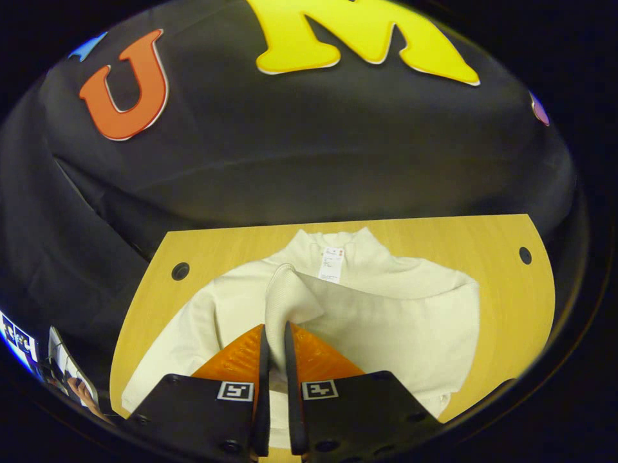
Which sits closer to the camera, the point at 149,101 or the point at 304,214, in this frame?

point at 149,101

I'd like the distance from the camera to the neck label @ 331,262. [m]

0.388

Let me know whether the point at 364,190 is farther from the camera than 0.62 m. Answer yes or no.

no

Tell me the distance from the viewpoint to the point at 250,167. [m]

0.385

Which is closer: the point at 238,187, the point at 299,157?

point at 299,157

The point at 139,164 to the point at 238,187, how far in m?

0.280

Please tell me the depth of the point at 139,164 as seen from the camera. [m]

0.356

